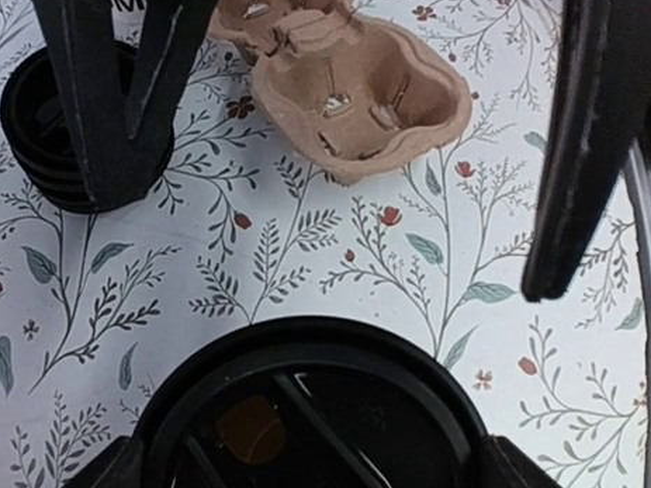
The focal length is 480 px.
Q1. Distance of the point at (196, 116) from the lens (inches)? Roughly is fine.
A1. 11 in.

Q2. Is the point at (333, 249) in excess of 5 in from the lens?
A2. Yes.

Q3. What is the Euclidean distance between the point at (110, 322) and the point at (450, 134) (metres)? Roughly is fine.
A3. 0.20 m.

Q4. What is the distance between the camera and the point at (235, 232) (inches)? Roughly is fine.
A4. 10 in.

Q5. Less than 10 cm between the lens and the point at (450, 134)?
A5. No.

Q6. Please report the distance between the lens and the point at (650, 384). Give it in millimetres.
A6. 221 mm.

